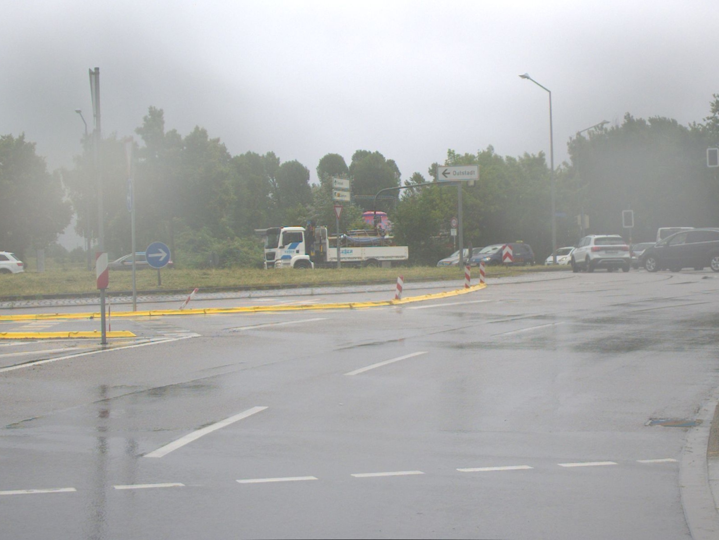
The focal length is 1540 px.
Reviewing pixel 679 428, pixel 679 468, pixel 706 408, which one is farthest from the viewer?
pixel 706 408

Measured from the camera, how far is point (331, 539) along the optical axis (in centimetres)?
779

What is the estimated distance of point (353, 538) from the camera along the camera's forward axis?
25.5 ft

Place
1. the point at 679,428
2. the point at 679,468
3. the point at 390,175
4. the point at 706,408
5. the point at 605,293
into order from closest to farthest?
the point at 679,468, the point at 679,428, the point at 706,408, the point at 605,293, the point at 390,175

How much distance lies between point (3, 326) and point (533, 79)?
2418cm

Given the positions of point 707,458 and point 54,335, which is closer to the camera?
point 707,458

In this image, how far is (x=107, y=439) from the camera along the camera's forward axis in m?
20.9

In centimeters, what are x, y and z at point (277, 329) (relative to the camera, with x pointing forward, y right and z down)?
(2327, -125, 89)

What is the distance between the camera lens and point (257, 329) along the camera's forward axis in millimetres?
23380

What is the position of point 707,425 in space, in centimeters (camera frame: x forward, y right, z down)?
(1234, 279, 124)

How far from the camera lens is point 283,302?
31.3 metres

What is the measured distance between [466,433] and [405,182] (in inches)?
300

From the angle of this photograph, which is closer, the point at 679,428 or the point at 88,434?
the point at 679,428

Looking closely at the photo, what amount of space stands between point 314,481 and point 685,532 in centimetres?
244

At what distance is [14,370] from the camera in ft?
55.8

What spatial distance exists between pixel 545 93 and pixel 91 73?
26.1 m

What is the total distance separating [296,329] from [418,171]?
2318cm

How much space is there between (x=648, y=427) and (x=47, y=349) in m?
10.7

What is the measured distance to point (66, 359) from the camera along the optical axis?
18.3m

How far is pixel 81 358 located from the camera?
61.2ft

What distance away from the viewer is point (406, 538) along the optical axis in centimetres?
792

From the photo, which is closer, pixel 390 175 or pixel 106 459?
pixel 106 459

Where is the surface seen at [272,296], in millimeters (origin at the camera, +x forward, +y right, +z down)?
(32932, -1856, 570)
